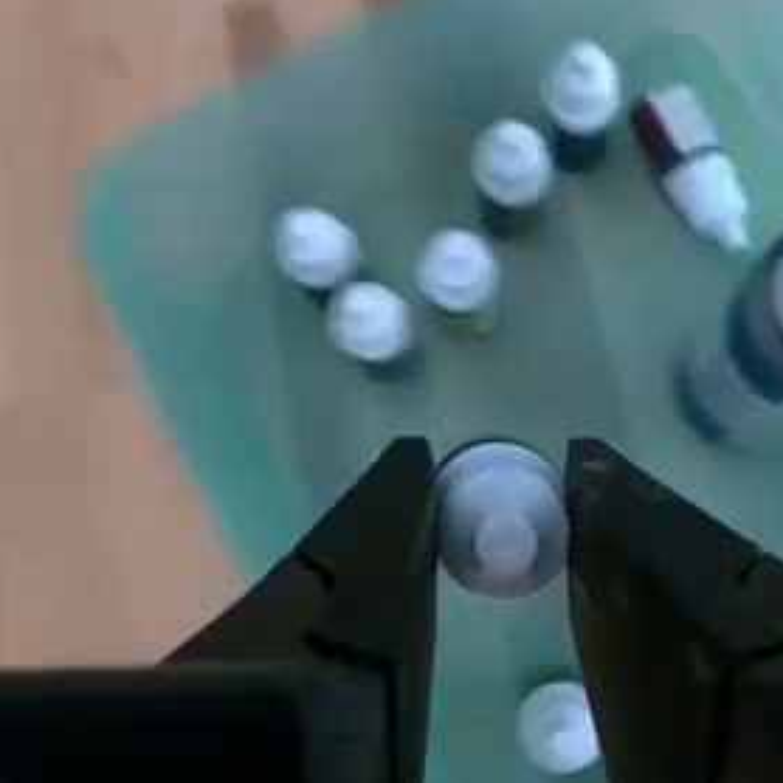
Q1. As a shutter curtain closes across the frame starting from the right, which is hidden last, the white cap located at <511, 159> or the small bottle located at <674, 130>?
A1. the white cap

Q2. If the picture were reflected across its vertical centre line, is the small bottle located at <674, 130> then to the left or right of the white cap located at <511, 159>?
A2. left

